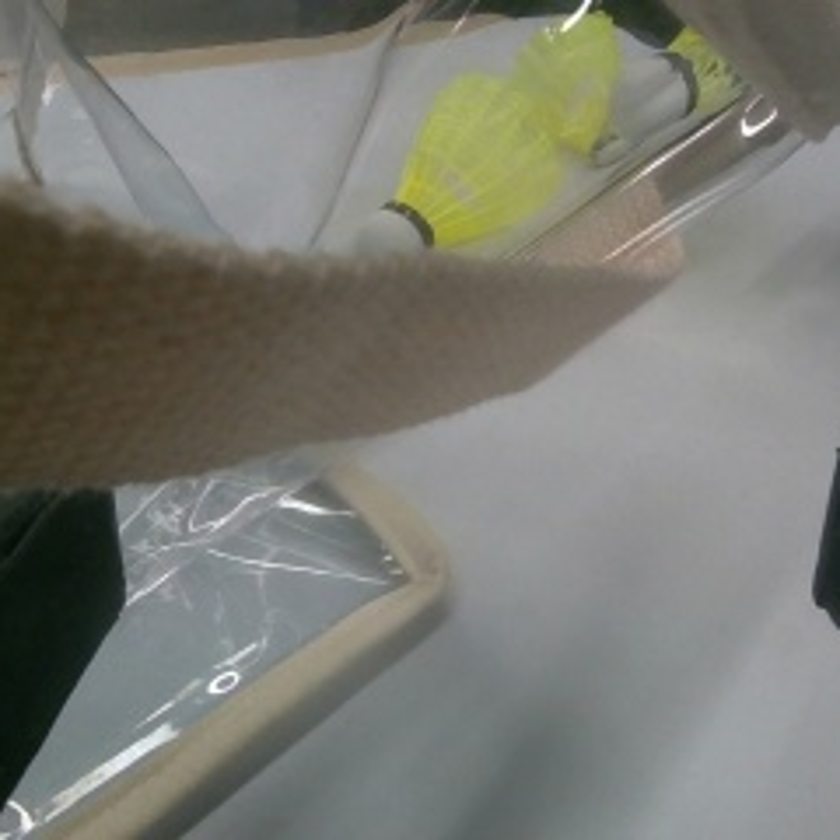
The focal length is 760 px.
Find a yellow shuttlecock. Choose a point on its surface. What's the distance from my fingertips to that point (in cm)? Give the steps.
Where the fingertips would meet: at (457, 470), depth ≈ 11.4 cm
Yellow shuttlecock: at (481, 169), depth ≈ 28.2 cm
Ahead = object depth - fingertip depth = 28.2 - 11.4 = 16.8 cm
Right of the fingertips ≈ 2.3 cm
Down from the fingertips ≈ -10.1 cm
Straight-line distance = √(ahead² + right² + down²) = √(16.8² + 2.3² + (-10.1)²) = 19.7 cm
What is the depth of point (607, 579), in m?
0.196
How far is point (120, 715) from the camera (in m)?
0.149
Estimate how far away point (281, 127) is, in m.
0.382
